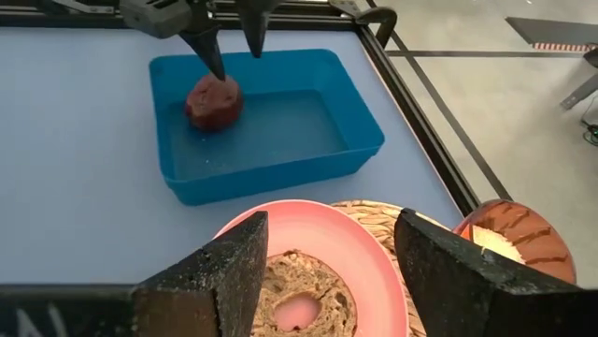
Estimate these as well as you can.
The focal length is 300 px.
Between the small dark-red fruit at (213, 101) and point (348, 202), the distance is 203 mm.
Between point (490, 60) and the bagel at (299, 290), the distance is 2658 mm.
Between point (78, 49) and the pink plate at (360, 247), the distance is 479 mm.
